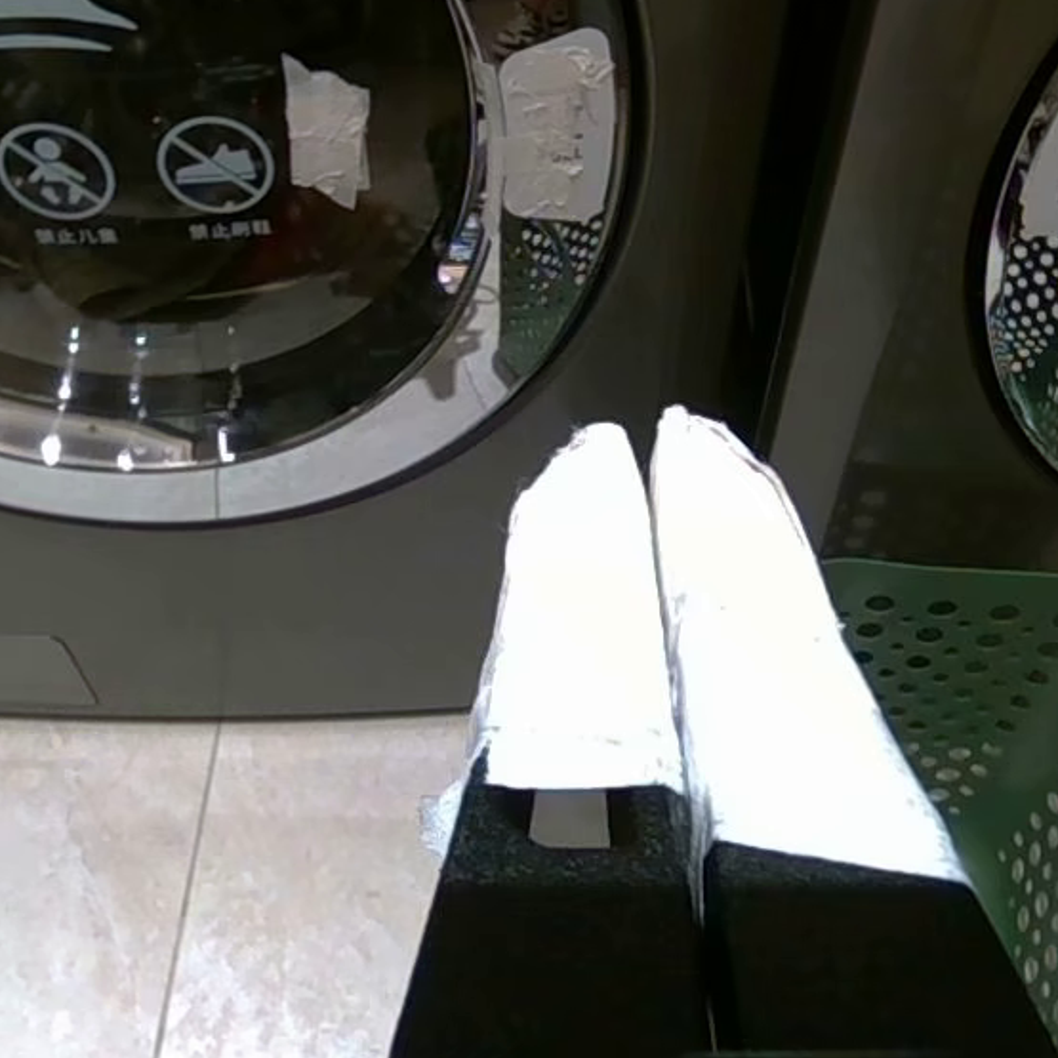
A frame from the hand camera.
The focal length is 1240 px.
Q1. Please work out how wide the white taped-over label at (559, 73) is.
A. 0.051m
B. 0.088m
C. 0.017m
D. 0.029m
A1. A

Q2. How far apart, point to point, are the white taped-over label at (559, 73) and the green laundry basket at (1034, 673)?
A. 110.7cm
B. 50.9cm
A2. B

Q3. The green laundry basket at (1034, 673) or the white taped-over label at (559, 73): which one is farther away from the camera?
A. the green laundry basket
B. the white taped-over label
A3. A

